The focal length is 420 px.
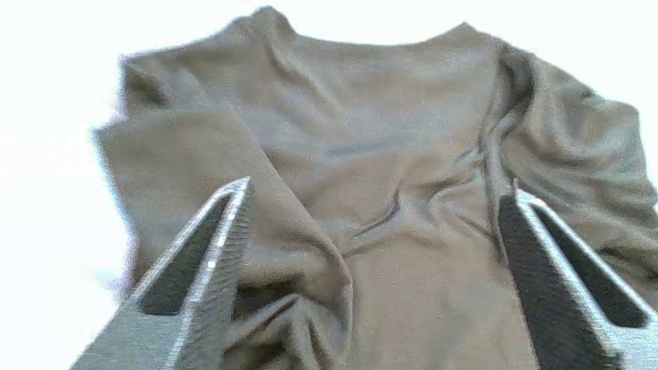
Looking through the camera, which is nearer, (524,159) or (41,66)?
(41,66)

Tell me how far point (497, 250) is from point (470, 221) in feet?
0.12

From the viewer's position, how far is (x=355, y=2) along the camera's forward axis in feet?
1.07

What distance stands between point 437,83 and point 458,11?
70 millimetres

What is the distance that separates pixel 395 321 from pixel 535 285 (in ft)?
0.61

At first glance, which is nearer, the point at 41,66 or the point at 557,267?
the point at 557,267

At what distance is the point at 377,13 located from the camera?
1.084 ft

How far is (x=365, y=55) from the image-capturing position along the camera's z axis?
323 mm

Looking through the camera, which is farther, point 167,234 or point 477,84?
point 477,84

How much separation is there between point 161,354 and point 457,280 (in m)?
0.27

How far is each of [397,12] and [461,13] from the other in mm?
63

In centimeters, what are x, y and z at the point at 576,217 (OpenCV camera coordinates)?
(20.2, 2.7, 33.4)

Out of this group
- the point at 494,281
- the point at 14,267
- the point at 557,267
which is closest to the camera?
the point at 557,267

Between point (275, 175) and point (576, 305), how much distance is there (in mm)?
183

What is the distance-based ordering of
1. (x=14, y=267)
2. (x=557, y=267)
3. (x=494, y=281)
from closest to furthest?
(x=557, y=267) < (x=14, y=267) < (x=494, y=281)

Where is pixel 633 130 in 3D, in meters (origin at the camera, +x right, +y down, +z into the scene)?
(0.291, -0.052, 0.393)

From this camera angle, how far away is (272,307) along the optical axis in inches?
9.06

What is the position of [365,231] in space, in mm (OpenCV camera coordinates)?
(25, 32, 284)

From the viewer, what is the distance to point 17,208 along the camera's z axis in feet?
0.74

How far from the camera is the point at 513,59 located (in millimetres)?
369

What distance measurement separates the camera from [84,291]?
22.3 cm

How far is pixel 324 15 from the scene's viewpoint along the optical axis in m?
0.32

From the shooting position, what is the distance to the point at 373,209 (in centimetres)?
29.3
